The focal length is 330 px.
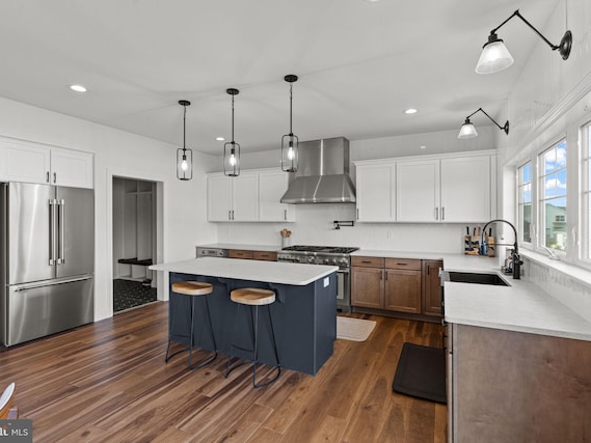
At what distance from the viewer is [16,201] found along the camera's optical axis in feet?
11.6

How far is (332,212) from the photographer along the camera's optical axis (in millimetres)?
5544

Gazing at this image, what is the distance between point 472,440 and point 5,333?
14.5ft

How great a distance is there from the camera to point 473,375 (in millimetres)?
1750

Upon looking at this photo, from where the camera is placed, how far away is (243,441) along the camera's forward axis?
206 cm

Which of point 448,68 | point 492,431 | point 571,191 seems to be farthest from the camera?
point 448,68

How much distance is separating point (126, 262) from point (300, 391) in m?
6.08

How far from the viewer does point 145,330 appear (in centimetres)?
409

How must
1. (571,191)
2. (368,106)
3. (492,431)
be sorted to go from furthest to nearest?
(368,106) → (571,191) → (492,431)

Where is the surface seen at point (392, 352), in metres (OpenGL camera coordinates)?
(1.00, -1.36, -3.41)

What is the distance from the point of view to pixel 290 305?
9.88 ft

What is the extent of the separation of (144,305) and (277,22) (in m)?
4.70

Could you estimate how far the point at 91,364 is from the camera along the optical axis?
3.12 metres

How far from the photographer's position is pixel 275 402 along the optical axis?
251cm

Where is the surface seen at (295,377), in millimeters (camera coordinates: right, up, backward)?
(0, -1378, -2907)

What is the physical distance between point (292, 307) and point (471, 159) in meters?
3.11

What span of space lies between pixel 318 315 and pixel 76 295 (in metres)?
3.15

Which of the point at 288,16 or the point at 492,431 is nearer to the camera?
the point at 492,431

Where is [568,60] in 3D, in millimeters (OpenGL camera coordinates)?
(1518, 895, -1838)

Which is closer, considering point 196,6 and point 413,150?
point 196,6

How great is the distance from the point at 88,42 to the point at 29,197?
2.22 metres

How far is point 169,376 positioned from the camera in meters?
2.91
